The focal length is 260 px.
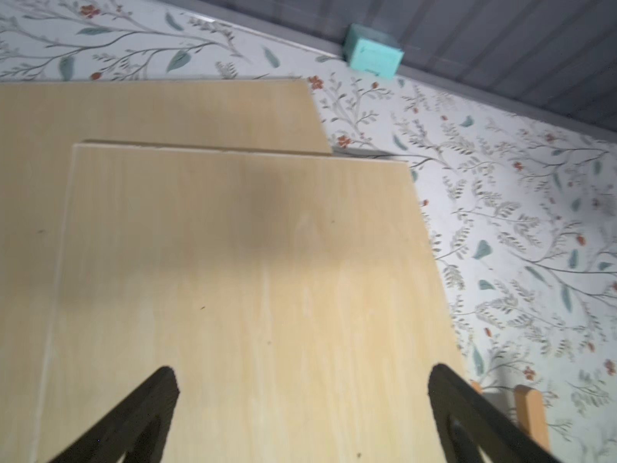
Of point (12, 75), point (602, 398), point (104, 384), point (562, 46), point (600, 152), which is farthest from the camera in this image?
point (600, 152)

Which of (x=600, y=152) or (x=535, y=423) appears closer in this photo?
(x=535, y=423)

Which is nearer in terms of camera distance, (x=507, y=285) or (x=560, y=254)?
(x=507, y=285)

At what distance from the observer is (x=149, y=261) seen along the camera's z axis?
0.596ft

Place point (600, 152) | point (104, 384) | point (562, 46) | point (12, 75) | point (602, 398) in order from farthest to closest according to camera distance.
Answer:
point (600, 152)
point (562, 46)
point (602, 398)
point (12, 75)
point (104, 384)

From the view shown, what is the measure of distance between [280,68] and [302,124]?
0.086m

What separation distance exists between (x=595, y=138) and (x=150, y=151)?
0.634m

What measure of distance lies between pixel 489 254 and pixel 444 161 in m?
0.120

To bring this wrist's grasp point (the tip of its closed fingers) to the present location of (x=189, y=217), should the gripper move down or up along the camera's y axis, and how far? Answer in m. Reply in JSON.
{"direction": "up", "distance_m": 0.061}

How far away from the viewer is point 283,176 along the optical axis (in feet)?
0.767

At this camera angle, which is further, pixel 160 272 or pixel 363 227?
pixel 363 227

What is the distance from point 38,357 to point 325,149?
0.257 metres

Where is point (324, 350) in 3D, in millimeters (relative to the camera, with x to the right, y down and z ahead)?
(12, 86, 201)

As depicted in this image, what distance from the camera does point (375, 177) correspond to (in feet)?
0.868

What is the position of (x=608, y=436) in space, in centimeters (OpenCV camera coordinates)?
(34.2, 21.8, 30.6)

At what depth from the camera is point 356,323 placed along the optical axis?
0.705 feet

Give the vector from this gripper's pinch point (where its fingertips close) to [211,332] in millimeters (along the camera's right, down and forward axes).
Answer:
(-65, 16, 86)

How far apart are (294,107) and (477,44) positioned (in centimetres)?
27.4

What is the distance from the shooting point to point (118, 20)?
257 millimetres

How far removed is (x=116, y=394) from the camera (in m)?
0.155

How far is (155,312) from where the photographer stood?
174mm

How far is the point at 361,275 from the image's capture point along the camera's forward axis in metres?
0.228

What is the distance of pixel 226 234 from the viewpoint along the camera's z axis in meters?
0.204

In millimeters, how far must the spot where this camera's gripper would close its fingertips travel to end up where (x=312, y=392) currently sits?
113

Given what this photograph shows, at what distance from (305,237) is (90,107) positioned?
0.198 meters

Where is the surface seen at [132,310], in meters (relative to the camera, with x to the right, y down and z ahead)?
(-0.118, 0.049, 0.170)

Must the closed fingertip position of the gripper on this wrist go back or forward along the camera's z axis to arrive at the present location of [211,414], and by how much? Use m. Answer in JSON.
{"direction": "forward", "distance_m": 0.072}
